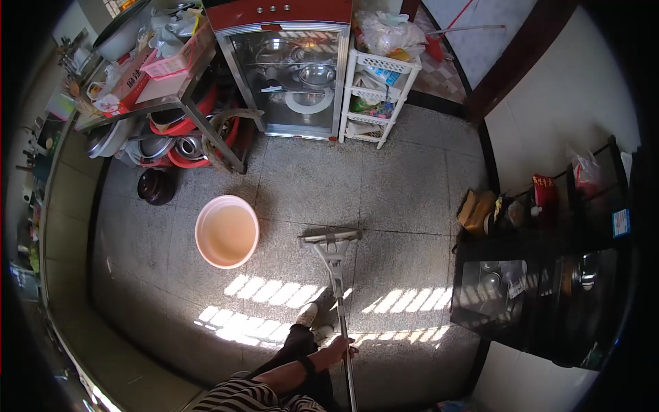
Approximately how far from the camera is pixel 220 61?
2.386 ft

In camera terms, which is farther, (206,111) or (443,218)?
(443,218)

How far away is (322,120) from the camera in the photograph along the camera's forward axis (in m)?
1.352

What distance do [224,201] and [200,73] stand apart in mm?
669

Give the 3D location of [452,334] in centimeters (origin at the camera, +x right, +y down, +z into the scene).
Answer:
(86.1, 90.1, 101.5)

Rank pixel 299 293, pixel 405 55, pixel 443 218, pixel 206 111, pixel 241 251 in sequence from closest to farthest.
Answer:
pixel 405 55, pixel 206 111, pixel 241 251, pixel 299 293, pixel 443 218

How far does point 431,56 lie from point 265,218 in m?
2.196

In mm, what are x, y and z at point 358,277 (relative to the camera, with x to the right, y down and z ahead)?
(185, 427, 1105)

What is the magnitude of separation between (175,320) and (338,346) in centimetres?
128.7

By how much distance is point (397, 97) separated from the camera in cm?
80.3

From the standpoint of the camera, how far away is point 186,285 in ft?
3.487

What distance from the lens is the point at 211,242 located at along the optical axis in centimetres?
97.2

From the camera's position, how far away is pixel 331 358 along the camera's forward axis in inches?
16.35

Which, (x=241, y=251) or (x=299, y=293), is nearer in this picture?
(x=241, y=251)

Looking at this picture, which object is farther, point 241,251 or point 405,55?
point 241,251

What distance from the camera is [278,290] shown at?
3.545 ft

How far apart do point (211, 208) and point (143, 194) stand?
55.7cm

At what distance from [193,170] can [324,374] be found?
140.5 centimetres

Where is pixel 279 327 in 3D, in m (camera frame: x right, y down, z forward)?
(-0.261, 0.721, 1.028)

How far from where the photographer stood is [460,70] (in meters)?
1.507

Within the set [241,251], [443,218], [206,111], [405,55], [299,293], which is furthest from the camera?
[443,218]

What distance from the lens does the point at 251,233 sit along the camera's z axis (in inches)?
39.33

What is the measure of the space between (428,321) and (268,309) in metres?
0.982
